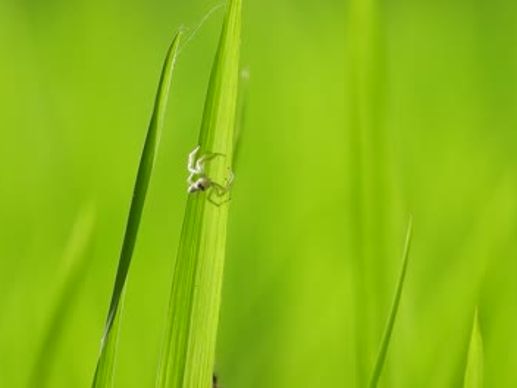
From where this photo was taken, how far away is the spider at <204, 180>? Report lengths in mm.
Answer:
About 298 mm
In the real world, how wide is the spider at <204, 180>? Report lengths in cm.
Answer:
About 1.0 cm
